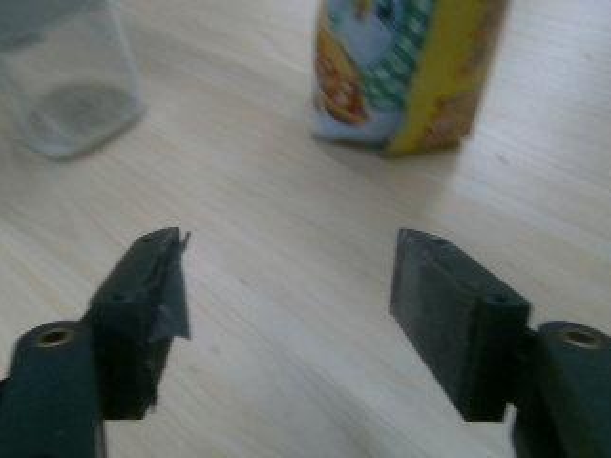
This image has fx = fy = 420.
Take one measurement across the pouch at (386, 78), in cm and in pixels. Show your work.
Actual span ≈ 7.4 cm
Edge pixels: (316, 78), (485, 78)
Span in pixels = 485 − 316 = 169 px
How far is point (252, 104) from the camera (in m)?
0.26
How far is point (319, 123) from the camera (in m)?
0.22
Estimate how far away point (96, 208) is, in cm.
21.0
